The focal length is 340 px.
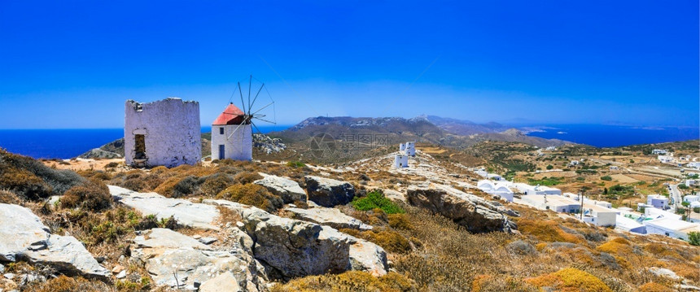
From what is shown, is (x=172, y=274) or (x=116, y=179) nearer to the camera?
(x=172, y=274)

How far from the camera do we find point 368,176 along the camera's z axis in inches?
1000

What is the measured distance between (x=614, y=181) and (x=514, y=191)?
1383 inches

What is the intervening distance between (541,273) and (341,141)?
6288cm

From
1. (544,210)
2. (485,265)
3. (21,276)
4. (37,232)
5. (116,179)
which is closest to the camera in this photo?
(21,276)

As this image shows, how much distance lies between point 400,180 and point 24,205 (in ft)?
70.8

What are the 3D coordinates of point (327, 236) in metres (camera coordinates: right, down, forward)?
(-0.44, 1.76, 6.62)

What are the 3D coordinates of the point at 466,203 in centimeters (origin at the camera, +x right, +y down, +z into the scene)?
(469, 232, 1363)

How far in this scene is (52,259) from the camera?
171 inches

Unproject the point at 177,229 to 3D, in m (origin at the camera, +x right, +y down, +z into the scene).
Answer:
(-3.38, 1.64, 6.62)

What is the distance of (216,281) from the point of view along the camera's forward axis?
4.47m

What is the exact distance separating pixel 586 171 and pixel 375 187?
68.3m

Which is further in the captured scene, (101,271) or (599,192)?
(599,192)

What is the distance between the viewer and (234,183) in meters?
12.4

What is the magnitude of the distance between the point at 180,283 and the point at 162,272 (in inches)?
16.4

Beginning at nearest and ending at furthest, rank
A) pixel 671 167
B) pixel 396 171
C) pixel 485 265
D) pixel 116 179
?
pixel 485 265
pixel 116 179
pixel 396 171
pixel 671 167

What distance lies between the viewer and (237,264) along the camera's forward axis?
5223 mm

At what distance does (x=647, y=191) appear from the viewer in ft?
173

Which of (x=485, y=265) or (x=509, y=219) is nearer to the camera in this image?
(x=485, y=265)

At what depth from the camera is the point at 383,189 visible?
1755cm

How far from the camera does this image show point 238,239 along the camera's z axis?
21.5ft

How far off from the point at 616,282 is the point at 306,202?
8.59 meters

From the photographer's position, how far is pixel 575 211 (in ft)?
105
